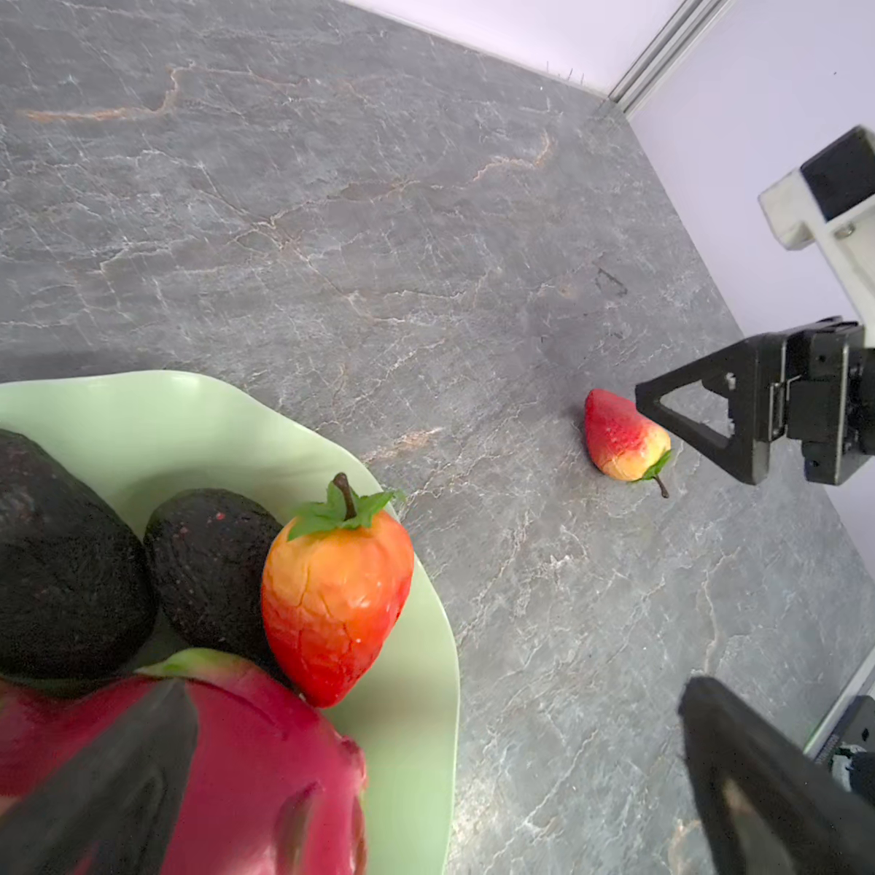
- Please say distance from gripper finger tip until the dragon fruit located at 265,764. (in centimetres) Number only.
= 7.7
